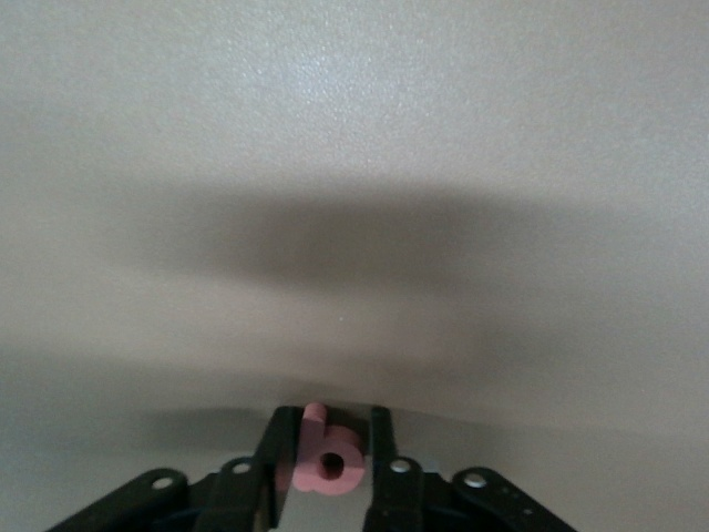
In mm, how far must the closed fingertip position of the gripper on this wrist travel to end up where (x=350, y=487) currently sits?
20

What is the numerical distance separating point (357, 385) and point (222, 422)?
5.2cm

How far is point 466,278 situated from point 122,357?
0.404ft

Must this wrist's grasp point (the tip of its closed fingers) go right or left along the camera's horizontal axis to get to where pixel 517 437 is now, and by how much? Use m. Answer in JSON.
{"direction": "right", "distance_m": 0.069}

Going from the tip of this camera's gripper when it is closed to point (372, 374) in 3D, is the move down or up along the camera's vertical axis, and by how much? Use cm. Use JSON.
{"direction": "up", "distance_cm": 2.6}

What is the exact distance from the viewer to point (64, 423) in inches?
6.24

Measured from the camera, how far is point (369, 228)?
5.44 inches

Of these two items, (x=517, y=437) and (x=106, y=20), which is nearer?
(x=106, y=20)

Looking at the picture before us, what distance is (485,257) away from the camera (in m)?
0.140

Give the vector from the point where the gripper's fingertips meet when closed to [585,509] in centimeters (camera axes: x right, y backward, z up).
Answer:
(9.9, -0.1, -3.0)

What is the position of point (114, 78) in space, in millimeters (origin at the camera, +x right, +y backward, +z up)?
(-73, -128, 58)

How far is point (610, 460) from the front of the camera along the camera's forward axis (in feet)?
0.524

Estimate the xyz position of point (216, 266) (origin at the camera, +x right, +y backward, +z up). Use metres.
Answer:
(-0.047, -0.142, 0.001)

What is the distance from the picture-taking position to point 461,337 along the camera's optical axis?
0.484 feet

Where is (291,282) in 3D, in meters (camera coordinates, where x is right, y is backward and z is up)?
(-0.022, -0.143, -0.004)

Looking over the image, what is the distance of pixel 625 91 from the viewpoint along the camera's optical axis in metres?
0.127

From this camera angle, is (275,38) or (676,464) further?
(676,464)

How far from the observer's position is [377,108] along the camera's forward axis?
0.424ft

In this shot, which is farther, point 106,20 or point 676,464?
point 676,464

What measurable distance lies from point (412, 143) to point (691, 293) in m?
0.106

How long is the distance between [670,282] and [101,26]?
19.5 cm

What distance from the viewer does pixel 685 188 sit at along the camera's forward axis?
0.439ft

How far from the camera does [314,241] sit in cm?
13.9

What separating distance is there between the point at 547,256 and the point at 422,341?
5.0 cm

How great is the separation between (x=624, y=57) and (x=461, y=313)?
9.1cm
